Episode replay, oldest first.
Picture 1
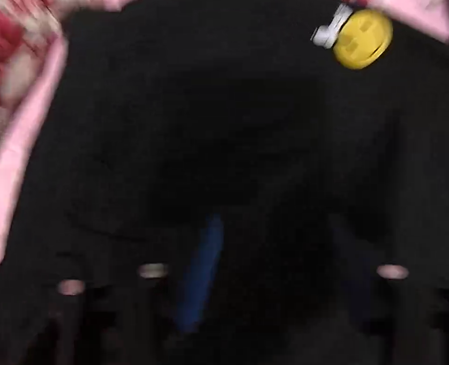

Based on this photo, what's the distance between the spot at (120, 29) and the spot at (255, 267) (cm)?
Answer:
~14.8 cm
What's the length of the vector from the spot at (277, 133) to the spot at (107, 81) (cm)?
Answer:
Roughly 9.6 cm in a straight line.
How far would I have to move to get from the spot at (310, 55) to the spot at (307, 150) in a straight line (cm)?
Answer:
5.6 cm
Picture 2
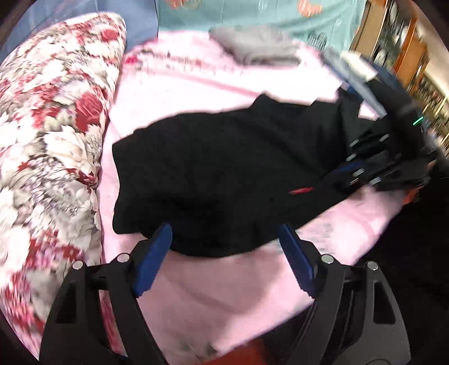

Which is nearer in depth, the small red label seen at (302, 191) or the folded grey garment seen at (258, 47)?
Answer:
Pretty sure it's the small red label.
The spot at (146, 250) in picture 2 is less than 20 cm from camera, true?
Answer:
yes
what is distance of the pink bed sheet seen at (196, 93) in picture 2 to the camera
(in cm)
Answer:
The pink bed sheet seen at (196, 93) in picture 2 sits about 31.7 cm away.
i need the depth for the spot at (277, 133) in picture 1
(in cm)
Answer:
It's roughly 13.9 cm from the lens.
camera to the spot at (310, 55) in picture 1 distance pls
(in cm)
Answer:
It's about 14.4 cm away.
